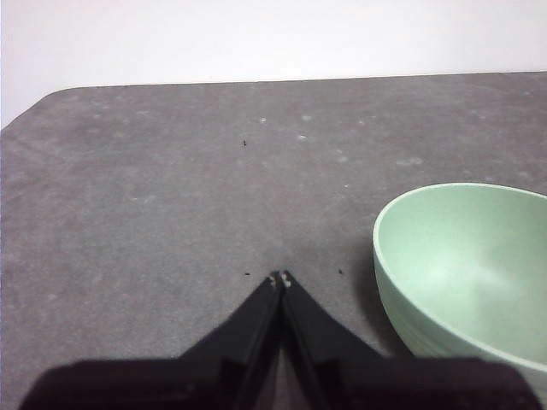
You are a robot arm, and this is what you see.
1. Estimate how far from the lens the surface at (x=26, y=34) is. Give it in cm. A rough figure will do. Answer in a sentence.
The surface at (x=26, y=34) lies at roughly 68 centimeters from the camera.
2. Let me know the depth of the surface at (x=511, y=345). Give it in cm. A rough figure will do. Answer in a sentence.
The surface at (x=511, y=345) has a depth from the camera of 24 centimeters.
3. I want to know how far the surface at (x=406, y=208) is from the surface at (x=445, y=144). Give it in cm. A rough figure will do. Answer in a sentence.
A string stretched from the surface at (x=406, y=208) to the surface at (x=445, y=144) would measure 29 centimeters.
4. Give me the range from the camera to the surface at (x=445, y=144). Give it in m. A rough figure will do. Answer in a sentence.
Relative to the camera, the surface at (x=445, y=144) sits at a depth of 0.50 meters.
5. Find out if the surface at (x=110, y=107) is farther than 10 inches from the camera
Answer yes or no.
yes
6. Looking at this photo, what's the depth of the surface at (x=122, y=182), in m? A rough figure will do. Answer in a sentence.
Looking through the camera, the surface at (x=122, y=182) is about 0.43 meters away.
